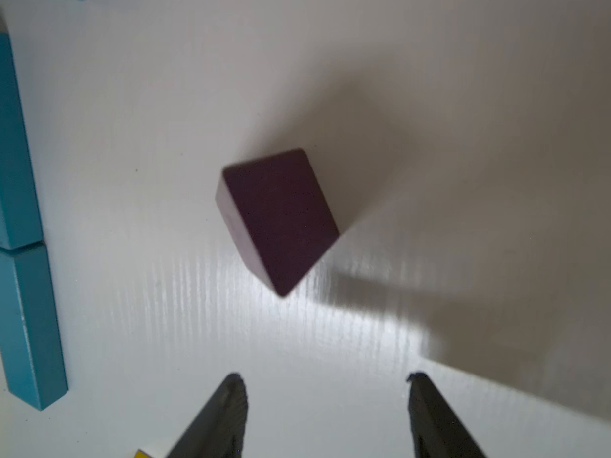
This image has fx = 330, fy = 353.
Quick sanity check: point (532, 355) more than 6 cm out from the camera? (Y/N)
Y

How much distance separates the camera from point (484, 8)? Roughly is fine.
~8 cm

I'd like to know which is nearer the camera: point (35, 154) or point (557, 256).
point (557, 256)

How much distance separates the camera from point (491, 351)? Roughly is fine.
~10 cm

How far does point (30, 264) sit from point (482, 148)? Roughly is fine.
~20 cm

Tell me how far it is between point (484, 8) and point (532, 355). Roughly is fine.
~9 cm

Which is the far one, point (30, 264) or point (482, 148)?
point (30, 264)

How far apart are point (491, 351) and point (557, 256) in real space, point to point? Roughly is fine.
~3 cm

